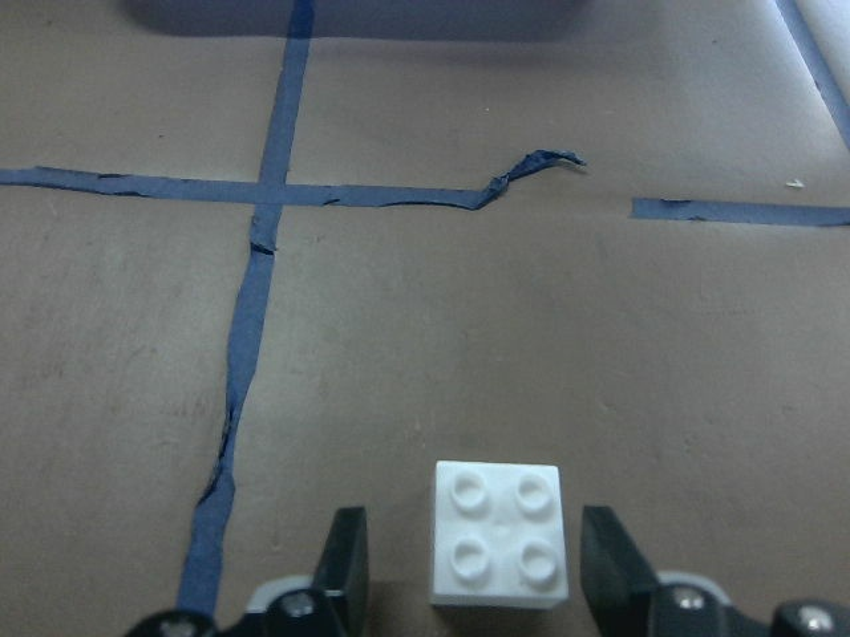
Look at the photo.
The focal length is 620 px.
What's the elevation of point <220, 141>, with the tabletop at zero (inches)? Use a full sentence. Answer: Measured up from the tabletop, point <220, 141> is at 0 inches.
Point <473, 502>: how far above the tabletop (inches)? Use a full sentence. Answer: Relative to the tabletop, the height of point <473, 502> is 1 inch.
